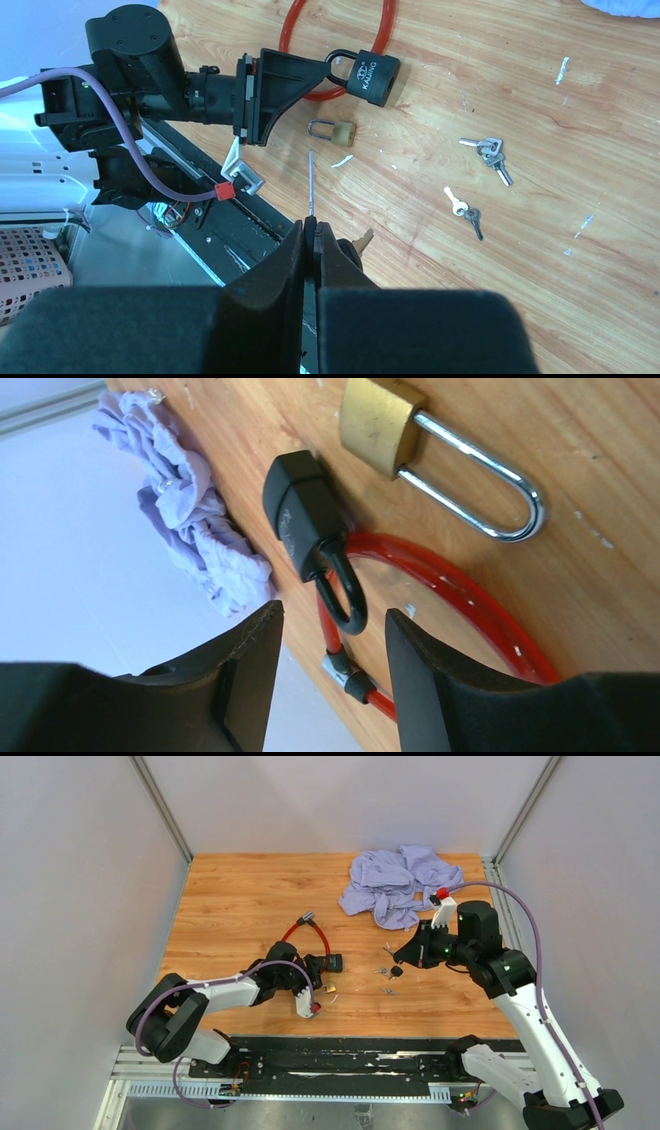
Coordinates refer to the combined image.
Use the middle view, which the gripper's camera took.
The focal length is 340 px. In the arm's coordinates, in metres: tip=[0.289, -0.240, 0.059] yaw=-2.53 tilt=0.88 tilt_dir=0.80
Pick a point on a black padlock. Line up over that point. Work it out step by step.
Black padlock: pixel (300, 515)
Going straight down, the gripper lands at: (348, 600)
Gap right in the picture ≈ -0.041 m
Gap up in the picture ≈ 0.018 m
Picture right, in the arm's axes = (cos(yaw), sin(yaw)) = (cos(-2.53), sin(-2.53)) = (-0.819, -0.574)
Picture up, in the arm's axes = (-sin(yaw), cos(yaw)) = (0.574, -0.819)
Move = gap right × picture right + gap up × picture up = -0.041 × (-0.819, -0.574) + 0.018 × (0.574, -0.819) = (0.044, 0.009) m
Goal = tip + move = (0.289, -0.240) + (0.044, 0.009) = (0.333, -0.231) m
Length of the move = √(0.044² + 0.009²) = 0.045 m
Lined up before moving (within 0.02 m)? 0.045 ≥ 0.02, so no
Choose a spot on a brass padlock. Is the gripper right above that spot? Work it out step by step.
Brass padlock: pixel (377, 424)
Going straight down, the gripper lands at: (348, 600)
Gap right in the picture ≈ -0.016 m (measured in the arm's xy plane; from this camera angle, the point appears right of the landing spot)
Gap up in the picture ≈ 0.071 m
Picture right, in the arm's axes = (cos(yaw), sin(yaw)) = (cos(-2.53), sin(-2.53)) = (-0.819, -0.574)
Picture up, in the arm's axes = (-sin(yaw), cos(yaw)) = (0.574, -0.819)
Move = gap right × picture right + gap up × picture up = -0.016 × (-0.819, -0.574) + 0.071 × (0.574, -0.819) = (0.054, -0.049) m
Goal = tip + move = (0.289, -0.240) + (0.054, -0.049) = (0.343, -0.289) m
Length of the move = √(0.054² + (-0.049)²) = 0.073 m
Lined up (within 0.02 m)? 0.073 ≥ 0.02, so no
